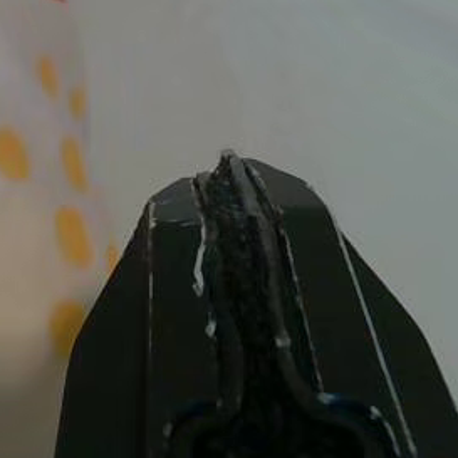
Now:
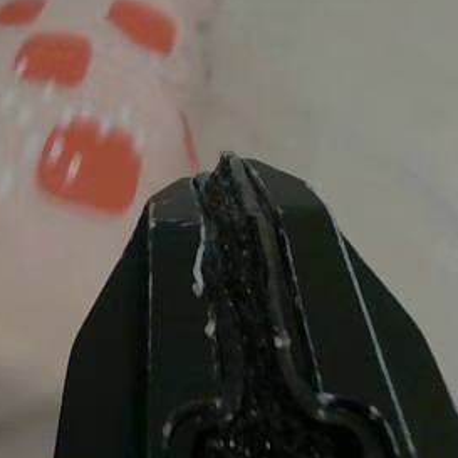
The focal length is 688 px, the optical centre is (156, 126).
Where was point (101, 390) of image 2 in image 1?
on the gripper
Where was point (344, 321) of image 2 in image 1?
on the gripper
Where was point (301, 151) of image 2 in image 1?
out of view
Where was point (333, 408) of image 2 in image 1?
on the gripper
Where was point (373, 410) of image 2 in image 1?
on the gripper
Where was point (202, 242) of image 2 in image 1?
on the gripper
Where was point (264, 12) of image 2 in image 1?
out of view
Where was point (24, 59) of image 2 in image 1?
out of view
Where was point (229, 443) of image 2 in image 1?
on the gripper
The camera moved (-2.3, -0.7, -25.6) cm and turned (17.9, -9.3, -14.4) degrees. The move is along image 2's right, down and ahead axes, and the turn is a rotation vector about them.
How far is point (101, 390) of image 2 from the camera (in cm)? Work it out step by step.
Match in image 1: it moves with the camera, so can't triangulate
Depth by eye ≈ 6.5 cm
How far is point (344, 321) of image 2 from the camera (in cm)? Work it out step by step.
Match in image 1: it moves with the camera, so can't triangulate
Depth by eye ≈ 6.7 cm
